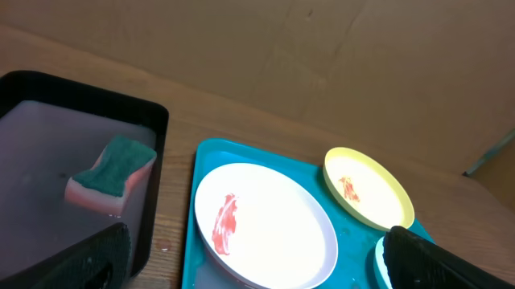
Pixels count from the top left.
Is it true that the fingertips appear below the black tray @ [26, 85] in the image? Yes.
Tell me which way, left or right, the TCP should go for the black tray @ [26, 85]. Should be left.
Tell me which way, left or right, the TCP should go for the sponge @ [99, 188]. Should be left.
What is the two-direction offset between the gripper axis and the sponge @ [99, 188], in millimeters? It's 149 millimeters left and 72 millimeters down.
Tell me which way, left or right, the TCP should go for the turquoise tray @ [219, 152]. Should be left.
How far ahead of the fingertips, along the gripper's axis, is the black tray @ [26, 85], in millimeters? Around 254 millimeters to go.
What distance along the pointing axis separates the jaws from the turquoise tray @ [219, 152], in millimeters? 300 millimeters from the fingertips.
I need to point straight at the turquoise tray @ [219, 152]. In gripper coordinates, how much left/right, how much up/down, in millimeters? You'd move 62 millimeters left and 122 millimeters down.
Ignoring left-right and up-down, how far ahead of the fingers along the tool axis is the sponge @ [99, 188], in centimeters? Approx. 13.0 centimeters.
